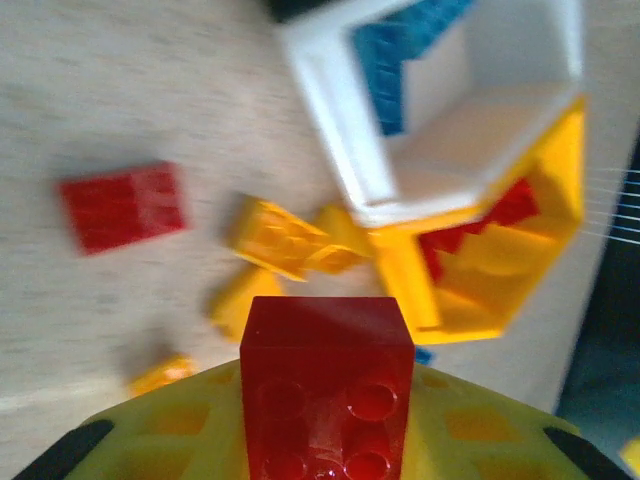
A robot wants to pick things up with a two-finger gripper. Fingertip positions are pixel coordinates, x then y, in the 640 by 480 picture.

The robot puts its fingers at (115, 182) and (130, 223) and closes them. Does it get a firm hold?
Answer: No

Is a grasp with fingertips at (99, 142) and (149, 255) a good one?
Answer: Yes

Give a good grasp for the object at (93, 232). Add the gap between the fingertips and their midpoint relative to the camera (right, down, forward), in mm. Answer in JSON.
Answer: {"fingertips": [[106, 142], [138, 257]], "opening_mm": 55, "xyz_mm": [-90, -17, 178]}

